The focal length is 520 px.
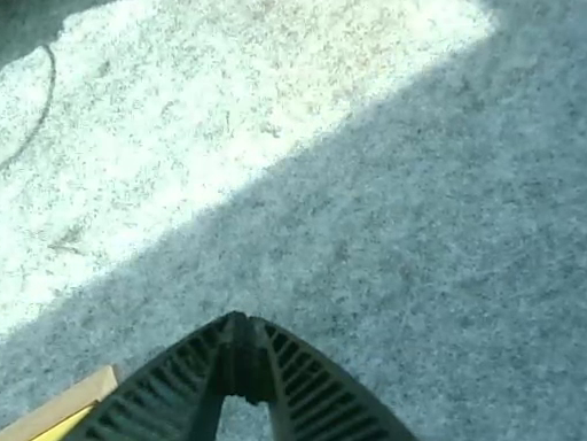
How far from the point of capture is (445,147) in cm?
18.7

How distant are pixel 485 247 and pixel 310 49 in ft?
0.35

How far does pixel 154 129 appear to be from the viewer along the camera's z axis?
0.23 m

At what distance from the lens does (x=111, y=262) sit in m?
0.21

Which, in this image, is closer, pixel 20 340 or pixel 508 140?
pixel 508 140

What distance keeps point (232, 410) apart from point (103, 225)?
9.6 cm

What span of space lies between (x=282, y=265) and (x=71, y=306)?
0.09 meters

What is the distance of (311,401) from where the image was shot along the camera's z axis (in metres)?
0.10

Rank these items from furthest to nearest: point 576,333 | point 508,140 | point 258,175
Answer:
point 258,175
point 508,140
point 576,333

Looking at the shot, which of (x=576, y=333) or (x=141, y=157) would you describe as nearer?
(x=576, y=333)

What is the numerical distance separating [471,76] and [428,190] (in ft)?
0.15

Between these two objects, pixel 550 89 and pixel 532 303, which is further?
pixel 550 89

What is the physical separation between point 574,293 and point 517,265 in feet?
0.06

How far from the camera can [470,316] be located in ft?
0.55

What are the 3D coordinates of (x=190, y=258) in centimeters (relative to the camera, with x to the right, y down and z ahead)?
(-4.0, 1.5, 20.1)

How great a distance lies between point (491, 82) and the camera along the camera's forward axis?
19.0 centimetres

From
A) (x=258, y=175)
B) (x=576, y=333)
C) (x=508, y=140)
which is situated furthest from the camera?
(x=258, y=175)

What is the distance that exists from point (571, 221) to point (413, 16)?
0.10 meters

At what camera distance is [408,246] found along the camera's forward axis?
0.18 m

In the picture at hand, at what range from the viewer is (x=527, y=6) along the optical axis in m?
0.20

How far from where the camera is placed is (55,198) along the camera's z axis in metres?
0.23

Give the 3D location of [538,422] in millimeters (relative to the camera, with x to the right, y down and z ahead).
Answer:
(72, 59, 153)

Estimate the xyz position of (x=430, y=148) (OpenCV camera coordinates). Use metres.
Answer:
(0.049, -0.026, 0.188)
